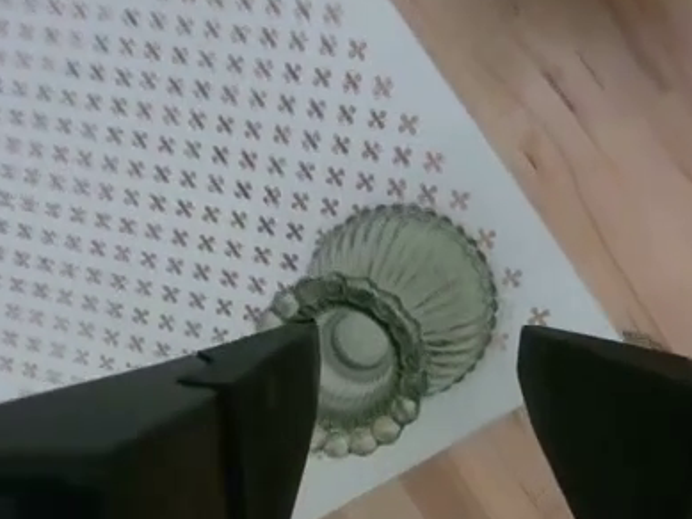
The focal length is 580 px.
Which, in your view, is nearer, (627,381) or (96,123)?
(627,381)

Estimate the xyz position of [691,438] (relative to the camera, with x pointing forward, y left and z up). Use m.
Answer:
(0.065, -0.040, -0.021)

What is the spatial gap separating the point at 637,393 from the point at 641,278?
0.288 meters

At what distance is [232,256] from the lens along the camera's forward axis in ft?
0.724

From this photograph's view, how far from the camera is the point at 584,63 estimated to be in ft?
1.075

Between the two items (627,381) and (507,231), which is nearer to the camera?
(627,381)

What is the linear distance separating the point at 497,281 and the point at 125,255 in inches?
5.65

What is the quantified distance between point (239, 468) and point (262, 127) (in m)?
0.165

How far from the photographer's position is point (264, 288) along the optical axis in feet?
0.718

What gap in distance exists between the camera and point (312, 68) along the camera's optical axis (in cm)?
20.8

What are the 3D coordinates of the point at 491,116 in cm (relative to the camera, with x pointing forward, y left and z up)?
(34.2, -8.8, 8.6)

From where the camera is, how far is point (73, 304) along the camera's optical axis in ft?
0.780

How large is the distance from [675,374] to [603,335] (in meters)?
0.130

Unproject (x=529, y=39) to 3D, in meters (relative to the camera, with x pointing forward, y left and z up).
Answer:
(0.334, -0.108, 0.130)

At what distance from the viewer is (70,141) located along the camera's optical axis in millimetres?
232

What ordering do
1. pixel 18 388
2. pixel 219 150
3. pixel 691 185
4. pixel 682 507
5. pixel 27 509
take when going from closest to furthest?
pixel 27 509, pixel 682 507, pixel 219 150, pixel 18 388, pixel 691 185

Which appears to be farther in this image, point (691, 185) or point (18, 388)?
point (691, 185)

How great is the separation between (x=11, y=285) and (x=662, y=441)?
249 mm

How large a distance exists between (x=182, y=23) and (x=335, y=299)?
150mm

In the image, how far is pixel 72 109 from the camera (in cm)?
23.1

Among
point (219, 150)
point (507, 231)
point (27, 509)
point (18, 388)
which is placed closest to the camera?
point (27, 509)

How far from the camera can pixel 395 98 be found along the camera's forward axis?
7.96 inches

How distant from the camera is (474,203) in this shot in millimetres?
198
